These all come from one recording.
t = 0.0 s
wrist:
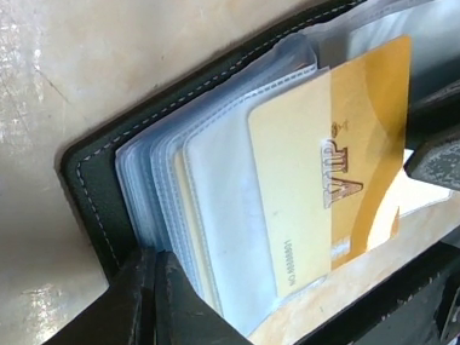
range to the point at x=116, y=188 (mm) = 128
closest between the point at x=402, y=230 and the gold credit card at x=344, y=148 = gold credit card at x=344, y=148
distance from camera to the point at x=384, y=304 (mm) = 328
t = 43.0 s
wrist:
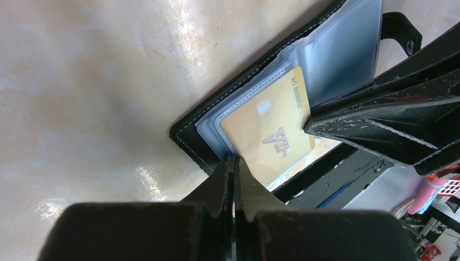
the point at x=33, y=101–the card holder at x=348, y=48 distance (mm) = 164
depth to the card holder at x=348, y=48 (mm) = 150
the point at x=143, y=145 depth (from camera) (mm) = 117
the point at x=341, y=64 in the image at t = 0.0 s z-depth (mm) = 156
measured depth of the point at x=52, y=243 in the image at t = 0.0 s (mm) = 125
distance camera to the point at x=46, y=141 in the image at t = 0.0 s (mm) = 114
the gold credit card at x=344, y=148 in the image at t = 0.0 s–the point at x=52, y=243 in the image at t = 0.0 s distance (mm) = 93
